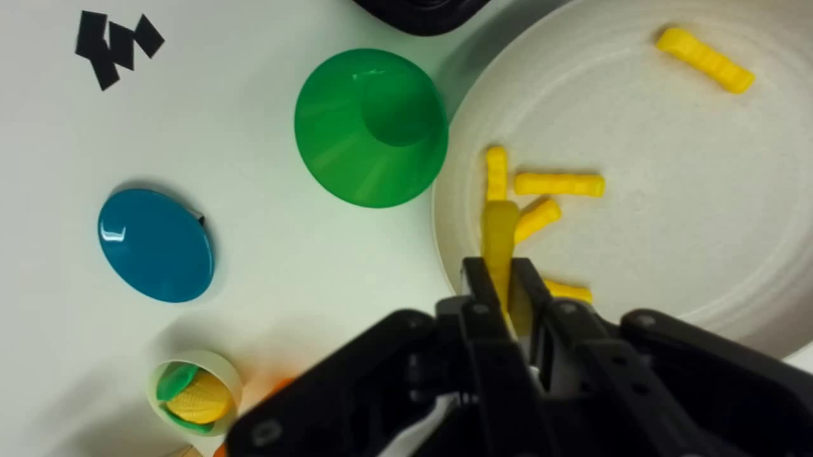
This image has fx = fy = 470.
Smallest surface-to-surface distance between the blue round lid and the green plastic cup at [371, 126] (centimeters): 14.1
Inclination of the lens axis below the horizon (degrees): 65
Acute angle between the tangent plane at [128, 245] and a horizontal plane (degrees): 3
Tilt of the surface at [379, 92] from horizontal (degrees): 31
